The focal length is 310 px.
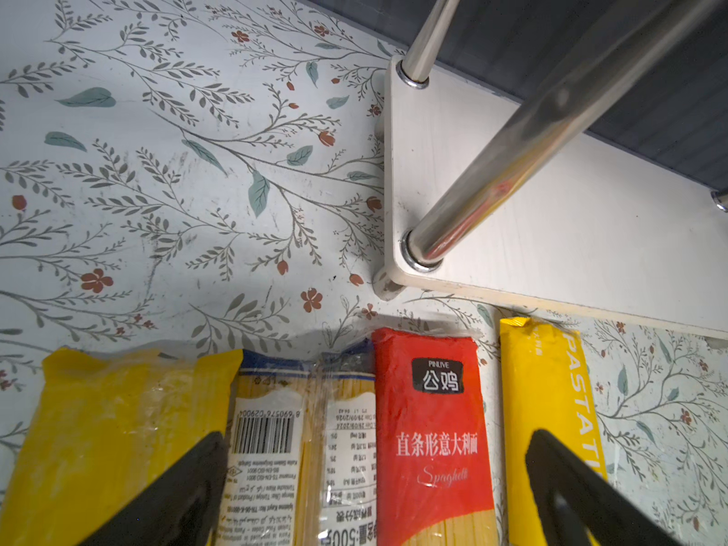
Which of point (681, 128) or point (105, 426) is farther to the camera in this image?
point (681, 128)

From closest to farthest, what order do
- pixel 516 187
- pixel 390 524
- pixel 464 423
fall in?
pixel 516 187
pixel 390 524
pixel 464 423

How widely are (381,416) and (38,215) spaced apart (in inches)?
9.38

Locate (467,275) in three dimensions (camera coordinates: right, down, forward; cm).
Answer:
(6.9, 0.1, 20.1)

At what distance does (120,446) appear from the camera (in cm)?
14.6

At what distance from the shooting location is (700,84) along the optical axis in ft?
1.427

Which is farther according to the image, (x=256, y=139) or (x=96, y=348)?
(x=256, y=139)

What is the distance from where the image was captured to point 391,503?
0.175m

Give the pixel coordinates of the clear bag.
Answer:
[300,449]

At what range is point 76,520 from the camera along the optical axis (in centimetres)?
13.3

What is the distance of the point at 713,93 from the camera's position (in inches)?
17.48

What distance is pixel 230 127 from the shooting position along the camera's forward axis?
0.261 m

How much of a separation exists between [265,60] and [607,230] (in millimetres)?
359

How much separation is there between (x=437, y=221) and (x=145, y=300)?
0.181 m

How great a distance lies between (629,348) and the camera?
0.323m

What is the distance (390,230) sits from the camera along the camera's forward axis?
198 mm

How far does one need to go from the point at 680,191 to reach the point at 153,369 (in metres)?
0.556

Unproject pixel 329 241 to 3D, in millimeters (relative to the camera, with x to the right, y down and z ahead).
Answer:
(-27, -24, 252)
